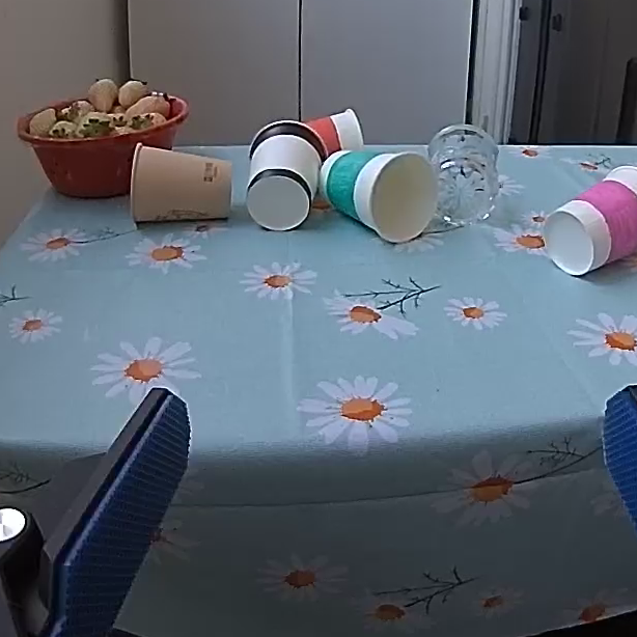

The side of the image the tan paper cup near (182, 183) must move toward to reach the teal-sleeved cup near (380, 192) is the right.
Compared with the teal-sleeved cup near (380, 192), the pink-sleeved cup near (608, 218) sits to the right in the photo.
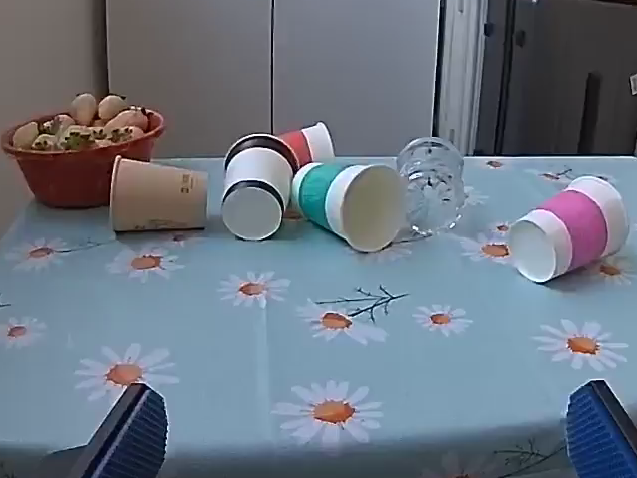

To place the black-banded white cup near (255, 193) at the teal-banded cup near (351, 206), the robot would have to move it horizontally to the right in the image.
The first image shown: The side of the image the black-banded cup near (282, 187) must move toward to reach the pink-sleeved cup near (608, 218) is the right.
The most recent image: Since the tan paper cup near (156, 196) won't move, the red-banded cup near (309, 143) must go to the left in the image to meet it.
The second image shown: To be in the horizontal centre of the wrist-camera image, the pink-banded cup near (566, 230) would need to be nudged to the left.
